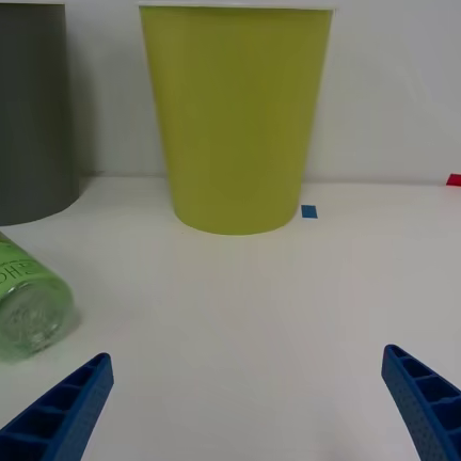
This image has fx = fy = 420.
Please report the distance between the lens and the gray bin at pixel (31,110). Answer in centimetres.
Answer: Looks like 44.7 cm.
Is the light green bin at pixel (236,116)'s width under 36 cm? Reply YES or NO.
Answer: YES.
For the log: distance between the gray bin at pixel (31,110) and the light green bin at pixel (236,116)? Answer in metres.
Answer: Straight line: 0.228 m.
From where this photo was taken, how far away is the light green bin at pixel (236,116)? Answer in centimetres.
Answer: 39.9 cm, roughly.
